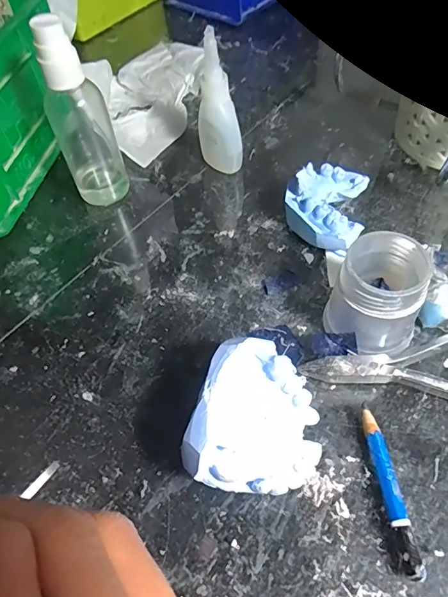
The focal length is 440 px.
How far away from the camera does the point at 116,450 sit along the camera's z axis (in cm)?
20.5

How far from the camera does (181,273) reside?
260 millimetres

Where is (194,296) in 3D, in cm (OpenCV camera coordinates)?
(-1.7, -0.1, 25.1)

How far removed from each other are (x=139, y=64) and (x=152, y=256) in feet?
0.71

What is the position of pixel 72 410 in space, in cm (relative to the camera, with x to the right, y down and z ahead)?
(-7.5, 5.5, 21.8)

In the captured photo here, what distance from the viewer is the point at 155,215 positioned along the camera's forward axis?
29.4cm

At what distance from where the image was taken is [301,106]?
352 mm

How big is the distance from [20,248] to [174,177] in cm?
11.4

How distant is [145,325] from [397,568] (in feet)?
0.52

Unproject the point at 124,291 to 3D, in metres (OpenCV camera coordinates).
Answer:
(-0.058, -0.004, 0.256)

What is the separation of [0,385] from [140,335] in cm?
7.4

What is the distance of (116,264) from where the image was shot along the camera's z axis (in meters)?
0.27

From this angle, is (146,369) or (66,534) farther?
(146,369)

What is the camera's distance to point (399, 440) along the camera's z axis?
198 millimetres

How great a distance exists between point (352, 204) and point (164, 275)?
12.7cm

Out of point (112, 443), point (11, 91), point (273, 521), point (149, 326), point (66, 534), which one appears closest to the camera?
point (66, 534)

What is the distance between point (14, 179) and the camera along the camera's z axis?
0.965 ft

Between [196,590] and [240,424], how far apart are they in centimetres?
6.6

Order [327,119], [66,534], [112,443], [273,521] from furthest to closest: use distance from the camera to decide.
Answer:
[327,119], [112,443], [273,521], [66,534]

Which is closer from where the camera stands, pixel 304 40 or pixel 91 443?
pixel 91 443

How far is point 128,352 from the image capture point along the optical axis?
0.764 ft

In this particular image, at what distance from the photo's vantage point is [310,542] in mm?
178

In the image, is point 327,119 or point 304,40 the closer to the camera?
point 327,119
